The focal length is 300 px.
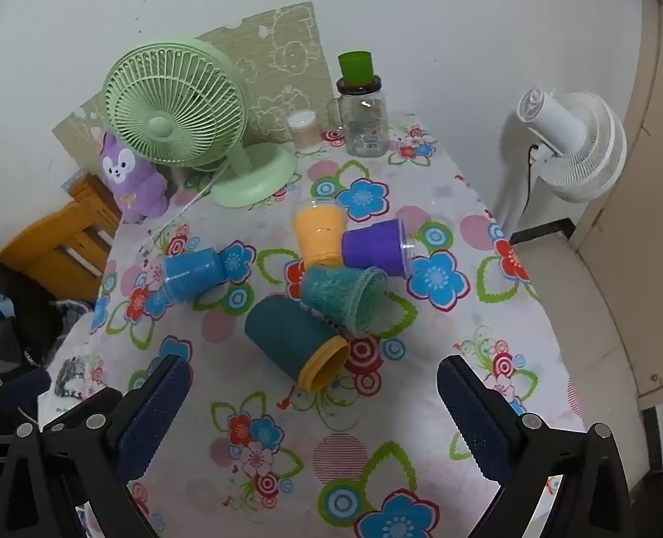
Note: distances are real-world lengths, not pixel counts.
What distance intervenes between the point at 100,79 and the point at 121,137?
0.221 m

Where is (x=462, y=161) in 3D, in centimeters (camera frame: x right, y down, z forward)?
(36.0, -29.2, 71.4)

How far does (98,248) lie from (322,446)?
2.535 feet

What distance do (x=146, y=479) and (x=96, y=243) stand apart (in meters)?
0.650

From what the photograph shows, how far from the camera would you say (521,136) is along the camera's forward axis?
658 mm

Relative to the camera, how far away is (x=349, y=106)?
41.9 centimetres

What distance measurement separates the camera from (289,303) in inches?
12.80

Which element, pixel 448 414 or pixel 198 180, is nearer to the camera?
pixel 448 414

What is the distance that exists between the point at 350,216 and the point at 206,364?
288mm

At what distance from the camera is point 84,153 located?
0.451 metres

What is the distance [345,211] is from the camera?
0.439m

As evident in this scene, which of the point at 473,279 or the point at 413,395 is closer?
the point at 413,395

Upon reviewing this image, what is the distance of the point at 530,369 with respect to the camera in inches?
10.47

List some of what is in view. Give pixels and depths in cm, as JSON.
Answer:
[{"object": "dark teal yellow-rimmed cup", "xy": [290, 336], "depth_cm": 28.8}, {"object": "floral-clothed desk", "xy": [412, 472], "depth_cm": 23.8}]

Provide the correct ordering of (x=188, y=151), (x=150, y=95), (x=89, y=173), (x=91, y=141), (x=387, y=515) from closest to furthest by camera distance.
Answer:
(x=387, y=515) < (x=150, y=95) < (x=188, y=151) < (x=91, y=141) < (x=89, y=173)

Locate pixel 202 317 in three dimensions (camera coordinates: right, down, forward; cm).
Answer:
(-18.1, 6.8, 38.3)

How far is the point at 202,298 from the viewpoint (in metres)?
0.400

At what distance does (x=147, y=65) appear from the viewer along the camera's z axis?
0.229 m
